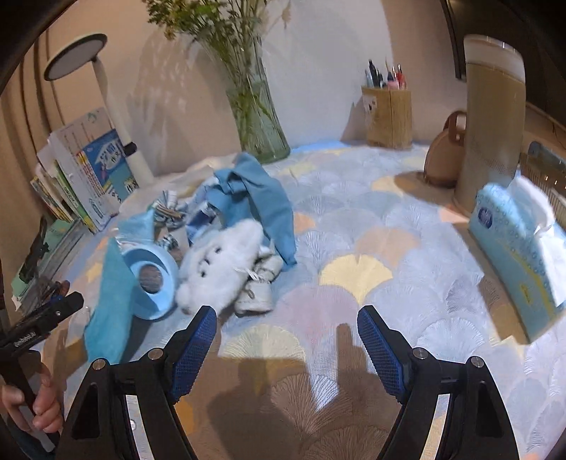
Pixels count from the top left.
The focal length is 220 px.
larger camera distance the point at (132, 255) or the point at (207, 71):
the point at (207, 71)
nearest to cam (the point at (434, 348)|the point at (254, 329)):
the point at (434, 348)
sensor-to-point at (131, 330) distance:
16.3 centimeters
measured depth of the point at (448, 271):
13.7 centimeters
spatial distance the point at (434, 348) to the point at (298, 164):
30.7 centimeters
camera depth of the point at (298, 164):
32.5 centimeters
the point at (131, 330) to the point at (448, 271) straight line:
28.9 centimeters
